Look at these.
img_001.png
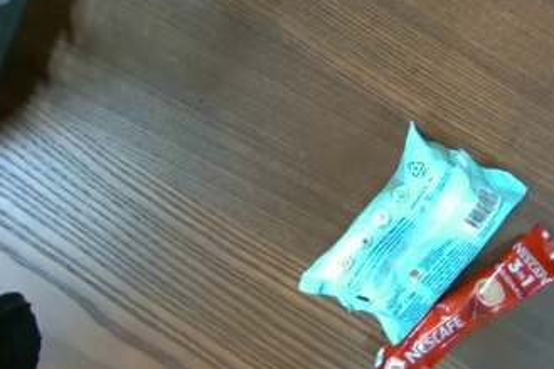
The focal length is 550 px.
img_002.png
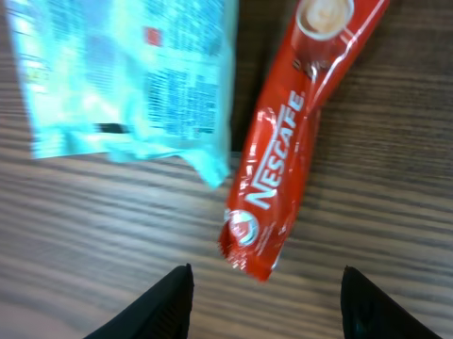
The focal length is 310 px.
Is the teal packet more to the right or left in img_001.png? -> right
